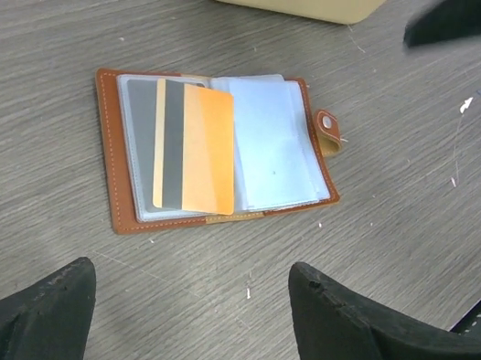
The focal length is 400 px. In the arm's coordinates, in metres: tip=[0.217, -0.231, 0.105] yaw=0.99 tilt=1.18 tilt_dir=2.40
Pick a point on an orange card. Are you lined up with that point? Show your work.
Orange card: at (195, 146)
Where the gripper would land, going straight down: (135, 292)
Offset right in the picture ≈ 0.031 m
Offset up in the picture ≈ 0.091 m
Picture right, in the arm's axes = (cos(yaw), sin(yaw)) = (cos(0.99), sin(0.99)) = (0.549, 0.836)
Picture up, in the arm's axes = (-sin(yaw), cos(yaw)) = (-0.836, 0.549)
Move = offset right * picture right + offset up * picture up = 0.031 * (0.549, 0.836) + 0.091 * (-0.836, 0.549) = (-0.059, 0.076) m
Goal = tip + move = (0.217, -0.231) + (-0.059, 0.076) = (0.158, -0.155) m
Distance to move = sqrt((-0.059)^2 + 0.076^2) = 0.096 m
Lined up (within 0.02 m)? 0.096 >= 0.02, so no
